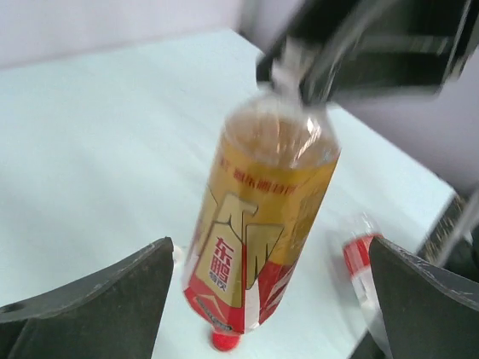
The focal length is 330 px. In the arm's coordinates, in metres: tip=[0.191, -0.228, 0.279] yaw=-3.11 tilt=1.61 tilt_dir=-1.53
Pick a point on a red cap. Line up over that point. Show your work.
Red cap: pixel (224, 343)
Spot straight below the gripper: (231, 330)
Error right in the picture ≈ 0.015 m, after correcting for the viewing angle (in raw pixels, the point is left of the landing spot)
Error up in the picture ≈ 0.046 m, after correcting for the viewing angle (in raw pixels, the point is below the landing spot)
Picture right, in the arm's axes = (cos(yaw), sin(yaw)) = (cos(-3.11), sin(-3.11)) = (-1.000, -0.032)
Picture up, in the arm's axes = (-sin(yaw), cos(yaw)) = (0.032, -1.000)
Move = error right × picture right + error up × picture up = 0.015 × (-1.000, -0.032) + 0.046 × (0.032, -1.000) = (-0.014, -0.046) m
Goal = tip + move = (0.191, -0.228) + (-0.014, -0.046) = (0.177, -0.274) m
Length of the move = √((-0.014)² + (-0.046)²) = 0.048 m
Already lined up (within 0.02 m)? 0.048 ≥ 0.02, so no
